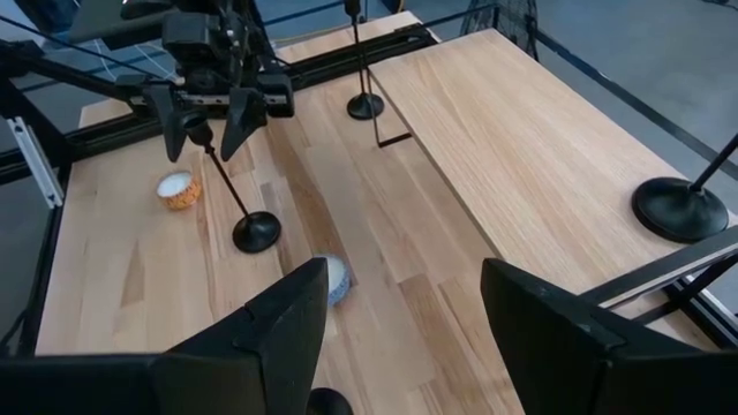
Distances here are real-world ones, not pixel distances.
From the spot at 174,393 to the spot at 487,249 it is 49 centimetres.
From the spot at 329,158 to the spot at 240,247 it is 21 centimetres.
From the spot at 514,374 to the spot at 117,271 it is 60 centimetres.
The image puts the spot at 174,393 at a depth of 4 centimetres.
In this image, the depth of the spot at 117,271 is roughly 53 centimetres.
